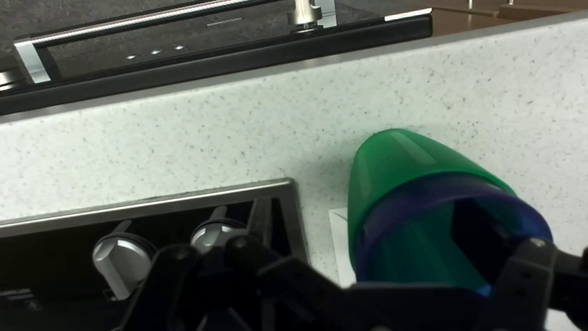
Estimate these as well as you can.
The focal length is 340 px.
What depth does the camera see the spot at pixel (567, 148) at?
21.3 centimeters
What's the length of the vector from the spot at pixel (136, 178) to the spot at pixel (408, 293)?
19.5 centimeters
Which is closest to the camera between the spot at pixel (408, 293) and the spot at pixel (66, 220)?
The spot at pixel (408, 293)
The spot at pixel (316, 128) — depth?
20.9 centimeters
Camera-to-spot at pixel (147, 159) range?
22.1 centimeters
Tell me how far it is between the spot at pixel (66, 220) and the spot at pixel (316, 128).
18.8 centimeters
